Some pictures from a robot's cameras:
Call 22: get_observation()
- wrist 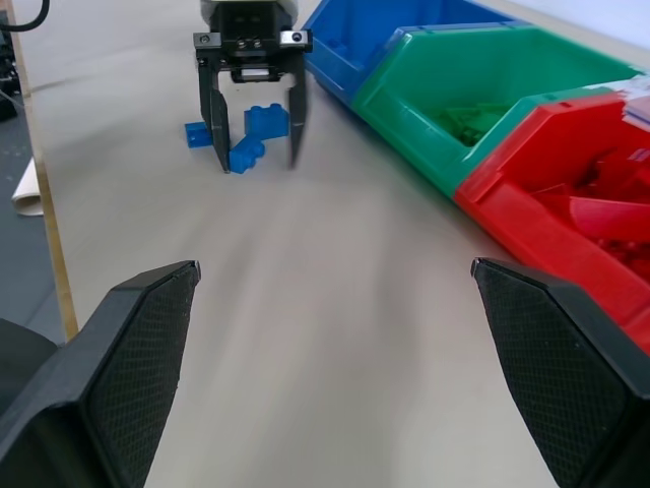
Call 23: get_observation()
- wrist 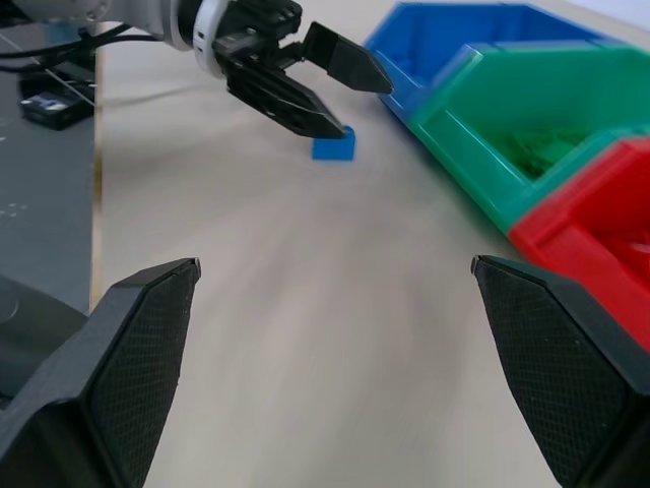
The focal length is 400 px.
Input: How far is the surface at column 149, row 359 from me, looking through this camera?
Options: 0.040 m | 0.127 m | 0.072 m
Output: 0.072 m
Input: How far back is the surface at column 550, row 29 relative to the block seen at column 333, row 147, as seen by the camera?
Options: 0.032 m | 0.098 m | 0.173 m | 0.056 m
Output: 0.056 m
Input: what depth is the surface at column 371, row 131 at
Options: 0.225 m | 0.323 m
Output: 0.323 m
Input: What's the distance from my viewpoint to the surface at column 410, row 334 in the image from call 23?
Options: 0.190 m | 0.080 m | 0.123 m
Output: 0.190 m
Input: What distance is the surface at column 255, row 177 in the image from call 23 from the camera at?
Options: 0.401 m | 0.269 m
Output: 0.269 m
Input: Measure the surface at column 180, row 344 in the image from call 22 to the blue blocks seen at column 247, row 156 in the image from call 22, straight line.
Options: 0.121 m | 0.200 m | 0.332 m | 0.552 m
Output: 0.200 m
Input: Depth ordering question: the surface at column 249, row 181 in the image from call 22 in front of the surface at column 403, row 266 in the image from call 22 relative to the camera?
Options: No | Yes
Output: No
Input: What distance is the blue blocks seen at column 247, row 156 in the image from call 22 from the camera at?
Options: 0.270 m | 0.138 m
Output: 0.270 m
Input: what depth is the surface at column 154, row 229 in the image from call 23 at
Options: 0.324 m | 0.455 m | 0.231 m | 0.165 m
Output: 0.231 m
